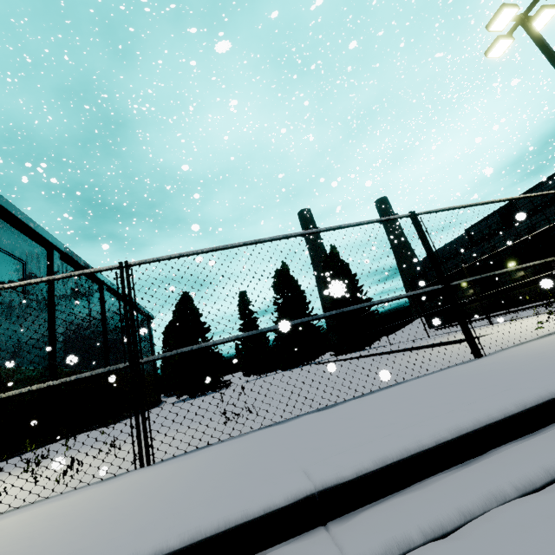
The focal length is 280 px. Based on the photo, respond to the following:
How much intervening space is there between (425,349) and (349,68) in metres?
11.9

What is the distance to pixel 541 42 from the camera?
30.3 feet

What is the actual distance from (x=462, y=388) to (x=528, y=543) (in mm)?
2103

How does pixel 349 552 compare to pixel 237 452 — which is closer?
pixel 349 552

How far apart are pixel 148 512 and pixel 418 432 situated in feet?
7.13

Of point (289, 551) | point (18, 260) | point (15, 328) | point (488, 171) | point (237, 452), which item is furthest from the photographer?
point (18, 260)

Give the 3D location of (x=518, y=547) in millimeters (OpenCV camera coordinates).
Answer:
(1119, 1256, 1290)

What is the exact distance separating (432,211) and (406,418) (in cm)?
465

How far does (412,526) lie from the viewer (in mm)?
1503

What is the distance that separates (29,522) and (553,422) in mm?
4823

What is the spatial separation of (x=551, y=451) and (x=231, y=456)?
2747mm

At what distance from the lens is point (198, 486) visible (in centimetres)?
243

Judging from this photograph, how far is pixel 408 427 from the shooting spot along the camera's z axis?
2.33 meters

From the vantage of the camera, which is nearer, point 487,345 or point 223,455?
point 223,455

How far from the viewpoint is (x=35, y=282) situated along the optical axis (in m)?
4.28

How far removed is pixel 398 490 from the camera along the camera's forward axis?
1.87 metres

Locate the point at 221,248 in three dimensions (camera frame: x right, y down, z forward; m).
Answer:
(-0.98, -0.51, 4.88)

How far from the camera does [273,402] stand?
21.9 ft

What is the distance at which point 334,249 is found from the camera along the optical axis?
109ft

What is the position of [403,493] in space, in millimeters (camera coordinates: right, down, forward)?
(831, 1425, 1828)

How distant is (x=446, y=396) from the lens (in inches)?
120

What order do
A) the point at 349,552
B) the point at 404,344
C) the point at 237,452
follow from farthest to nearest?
the point at 404,344
the point at 237,452
the point at 349,552

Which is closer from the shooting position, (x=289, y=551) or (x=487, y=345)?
(x=289, y=551)
